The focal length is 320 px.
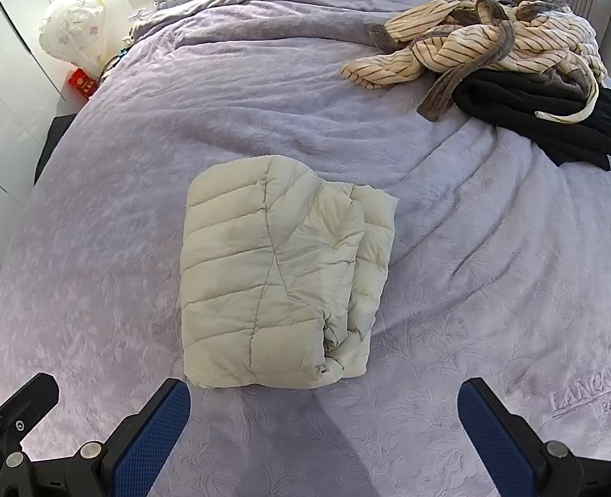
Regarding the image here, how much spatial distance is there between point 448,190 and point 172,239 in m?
0.446

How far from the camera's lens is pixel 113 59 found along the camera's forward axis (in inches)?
59.93

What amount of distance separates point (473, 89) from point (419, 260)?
1.174 ft

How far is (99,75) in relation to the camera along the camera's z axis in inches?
61.66

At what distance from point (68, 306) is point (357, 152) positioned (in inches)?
23.50

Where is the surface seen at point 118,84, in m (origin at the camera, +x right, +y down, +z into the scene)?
(-0.723, -0.660, 0.957)

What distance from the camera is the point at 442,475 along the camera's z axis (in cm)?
25.5

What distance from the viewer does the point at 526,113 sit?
44.6 centimetres

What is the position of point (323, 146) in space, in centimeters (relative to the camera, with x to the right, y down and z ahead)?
(3.0, -17.9, 53.6)

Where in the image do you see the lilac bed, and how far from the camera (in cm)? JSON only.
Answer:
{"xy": [512, 269], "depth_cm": 36.2}

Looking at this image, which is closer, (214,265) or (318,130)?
(214,265)

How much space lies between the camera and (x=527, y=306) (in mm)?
336

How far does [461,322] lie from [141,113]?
0.909 metres

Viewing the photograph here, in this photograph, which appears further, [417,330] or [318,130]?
[318,130]

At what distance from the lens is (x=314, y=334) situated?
260mm

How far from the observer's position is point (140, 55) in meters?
1.008

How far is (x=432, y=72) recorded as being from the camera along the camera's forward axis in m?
0.613

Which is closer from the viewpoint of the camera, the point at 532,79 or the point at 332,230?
the point at 332,230
